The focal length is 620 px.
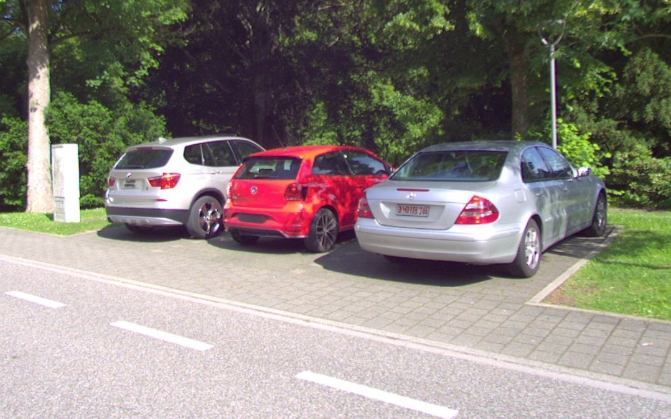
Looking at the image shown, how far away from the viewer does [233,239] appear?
9.45 m

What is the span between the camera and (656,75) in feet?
62.5

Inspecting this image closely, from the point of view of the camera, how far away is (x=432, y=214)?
668 centimetres

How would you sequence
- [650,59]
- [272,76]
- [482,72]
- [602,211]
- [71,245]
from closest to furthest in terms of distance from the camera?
[602,211], [71,245], [482,72], [650,59], [272,76]

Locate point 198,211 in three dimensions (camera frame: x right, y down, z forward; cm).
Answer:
(-224, 3, 993)

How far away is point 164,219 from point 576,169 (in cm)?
592

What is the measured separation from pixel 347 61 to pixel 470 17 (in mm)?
11939

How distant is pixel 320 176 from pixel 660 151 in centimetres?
1564

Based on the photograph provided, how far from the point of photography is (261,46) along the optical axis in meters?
32.7

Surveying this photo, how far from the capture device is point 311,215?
8.33m

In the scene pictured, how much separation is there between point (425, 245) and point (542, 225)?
1.47 meters

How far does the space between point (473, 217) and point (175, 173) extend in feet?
16.9

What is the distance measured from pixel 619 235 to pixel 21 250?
361 inches

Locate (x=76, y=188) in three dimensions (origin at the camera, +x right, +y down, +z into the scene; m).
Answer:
(-5.49, -0.40, 12.63)

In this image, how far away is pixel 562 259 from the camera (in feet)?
26.2

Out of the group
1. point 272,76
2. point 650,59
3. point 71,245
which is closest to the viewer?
point 71,245

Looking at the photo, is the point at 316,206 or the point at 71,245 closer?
the point at 316,206

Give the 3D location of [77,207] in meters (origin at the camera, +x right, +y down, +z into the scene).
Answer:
(-5.47, -0.02, 12.65)

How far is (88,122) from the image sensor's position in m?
16.7

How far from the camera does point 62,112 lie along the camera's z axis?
1683 centimetres

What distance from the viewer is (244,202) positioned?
8.76 m

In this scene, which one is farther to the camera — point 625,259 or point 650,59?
point 650,59

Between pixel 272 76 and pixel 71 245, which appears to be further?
pixel 272 76
